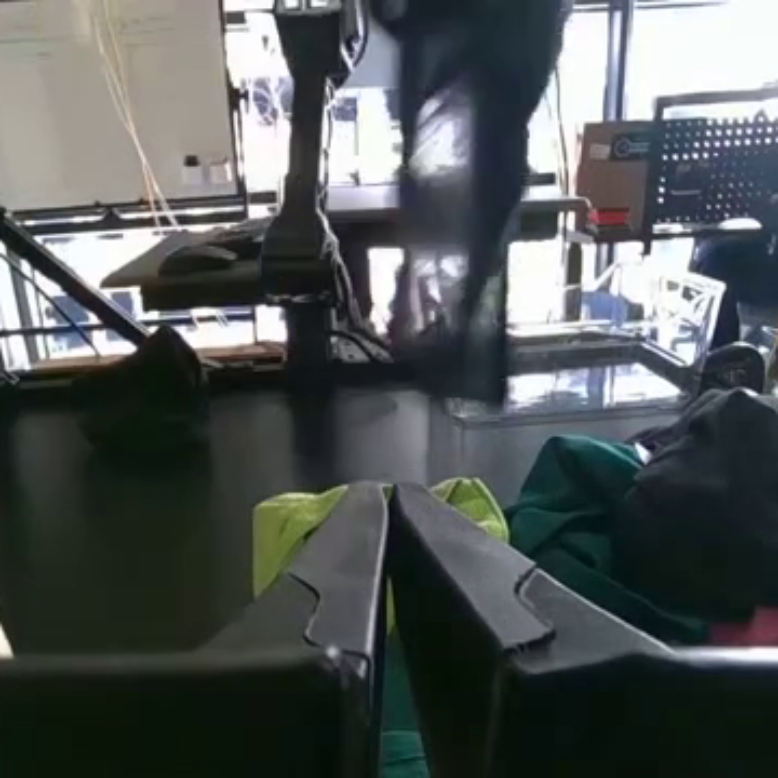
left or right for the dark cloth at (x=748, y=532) Right
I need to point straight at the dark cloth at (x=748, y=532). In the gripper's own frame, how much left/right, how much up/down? 183 mm to the right, 118 mm down
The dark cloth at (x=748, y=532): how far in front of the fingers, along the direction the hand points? 182 mm
